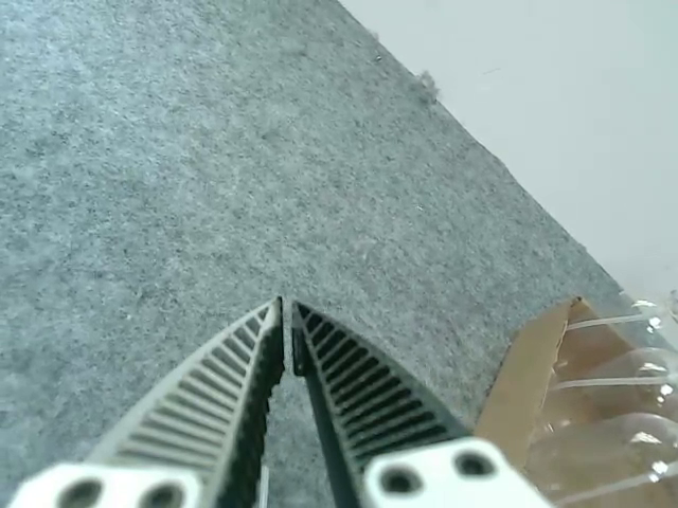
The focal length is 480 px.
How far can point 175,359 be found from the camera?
20.0cm

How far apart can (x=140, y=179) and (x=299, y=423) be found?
0.143 metres

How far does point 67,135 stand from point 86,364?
0.391ft

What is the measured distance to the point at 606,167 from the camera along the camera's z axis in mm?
408

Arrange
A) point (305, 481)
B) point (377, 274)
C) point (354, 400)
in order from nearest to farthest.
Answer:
point (354, 400) < point (305, 481) < point (377, 274)

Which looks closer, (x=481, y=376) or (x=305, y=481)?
(x=305, y=481)

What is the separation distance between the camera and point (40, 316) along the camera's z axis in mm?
187

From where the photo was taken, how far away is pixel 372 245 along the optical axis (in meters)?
0.292

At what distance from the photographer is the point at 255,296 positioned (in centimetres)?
23.4

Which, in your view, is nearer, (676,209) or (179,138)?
(179,138)

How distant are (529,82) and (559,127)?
47 mm

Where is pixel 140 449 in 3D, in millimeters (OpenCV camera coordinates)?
(-36, 35, 88)

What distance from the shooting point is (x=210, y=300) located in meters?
0.219

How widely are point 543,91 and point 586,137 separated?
0.172ft

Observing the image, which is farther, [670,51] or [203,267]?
[670,51]

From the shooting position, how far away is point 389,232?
0.307 metres

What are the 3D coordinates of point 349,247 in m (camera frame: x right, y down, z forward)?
(0.007, -0.008, 0.281)

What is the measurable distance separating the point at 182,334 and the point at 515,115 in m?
0.354

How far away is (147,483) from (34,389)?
0.127m

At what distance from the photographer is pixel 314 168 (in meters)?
0.303

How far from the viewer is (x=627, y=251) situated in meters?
0.436

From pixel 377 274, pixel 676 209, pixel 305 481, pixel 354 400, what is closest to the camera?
pixel 354 400

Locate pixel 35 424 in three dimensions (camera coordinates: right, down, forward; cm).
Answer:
(-10.5, 5.7, 16.7)
